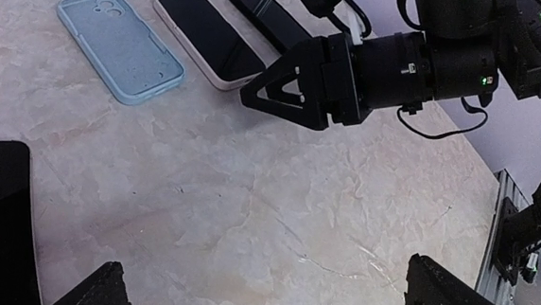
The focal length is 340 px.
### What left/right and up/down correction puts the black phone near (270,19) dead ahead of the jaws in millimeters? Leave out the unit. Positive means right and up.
(+13, +9)

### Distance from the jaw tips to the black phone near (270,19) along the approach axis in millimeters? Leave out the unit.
402

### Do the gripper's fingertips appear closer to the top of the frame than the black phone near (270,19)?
no

